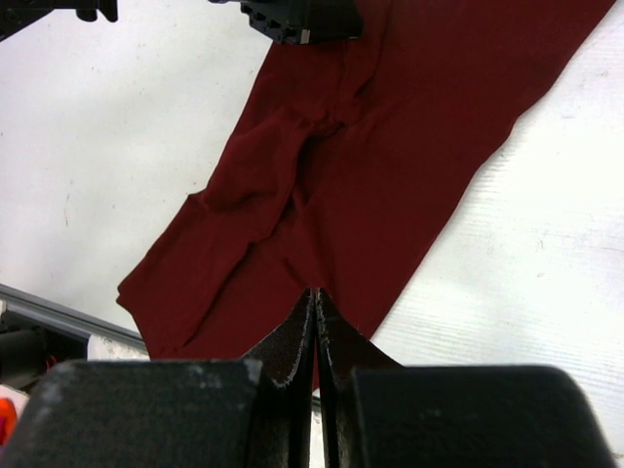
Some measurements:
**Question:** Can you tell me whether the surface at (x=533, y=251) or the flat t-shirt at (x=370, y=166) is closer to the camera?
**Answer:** The surface at (x=533, y=251) sits closer.

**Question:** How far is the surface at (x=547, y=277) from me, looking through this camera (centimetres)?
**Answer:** It's roughly 28.1 centimetres from the lens.

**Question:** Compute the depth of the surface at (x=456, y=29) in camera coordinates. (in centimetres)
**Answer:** The camera is 30.1 centimetres from the surface at (x=456, y=29).

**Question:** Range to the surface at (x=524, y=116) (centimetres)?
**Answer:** Looks like 28.8 centimetres.

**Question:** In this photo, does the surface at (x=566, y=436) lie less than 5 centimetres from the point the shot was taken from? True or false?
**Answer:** true

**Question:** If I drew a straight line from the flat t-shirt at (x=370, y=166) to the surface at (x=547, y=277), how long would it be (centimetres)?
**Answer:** It comes to 16.3 centimetres.

